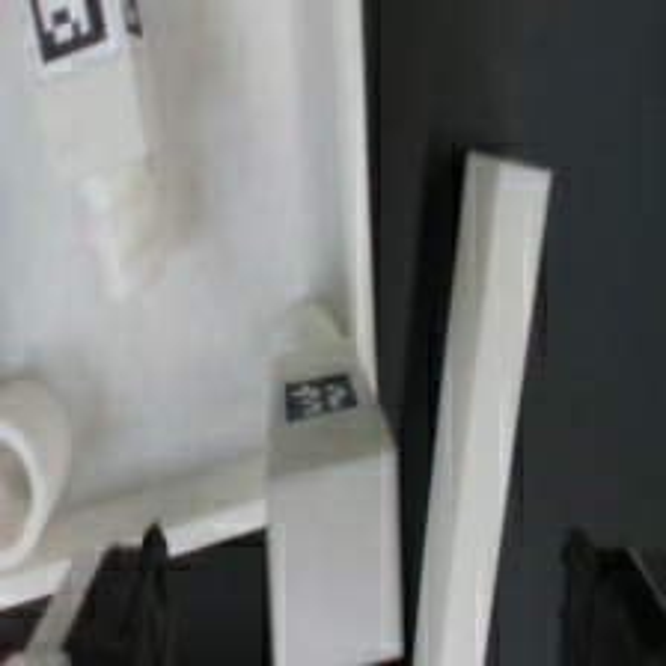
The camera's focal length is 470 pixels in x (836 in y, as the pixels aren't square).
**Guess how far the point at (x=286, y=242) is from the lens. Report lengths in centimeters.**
19.5 cm.

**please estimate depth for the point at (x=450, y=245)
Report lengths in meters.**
0.209 m.

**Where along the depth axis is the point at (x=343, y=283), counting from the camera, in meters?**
0.201 m.

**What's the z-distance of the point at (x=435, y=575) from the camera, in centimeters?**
21.7 cm.

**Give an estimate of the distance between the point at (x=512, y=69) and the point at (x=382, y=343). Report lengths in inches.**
3.4 in.

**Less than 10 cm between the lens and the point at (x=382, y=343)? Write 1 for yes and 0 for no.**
0

